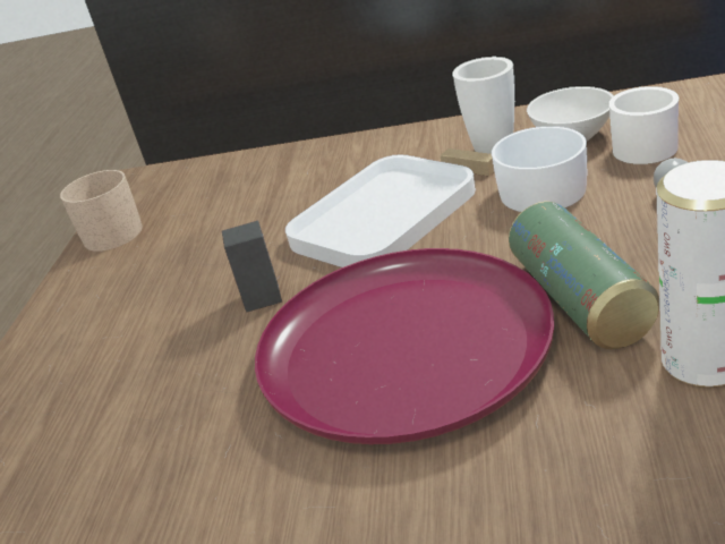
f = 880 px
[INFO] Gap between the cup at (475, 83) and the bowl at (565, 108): 0.5 inches
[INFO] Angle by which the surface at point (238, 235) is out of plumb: 90°
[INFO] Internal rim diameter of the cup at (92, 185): 2.4 inches
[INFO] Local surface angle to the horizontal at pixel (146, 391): 0°
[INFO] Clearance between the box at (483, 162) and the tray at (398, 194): 0.5 inches
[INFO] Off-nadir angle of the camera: 58°
